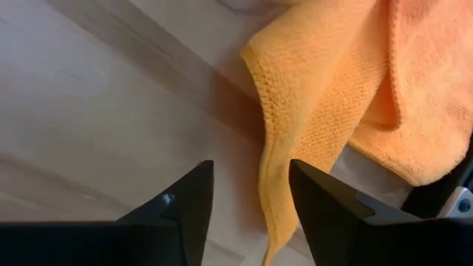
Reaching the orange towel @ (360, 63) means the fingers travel 5.0 centimetres to the right, 4.6 centimetres up and 2.4 centimetres forward.
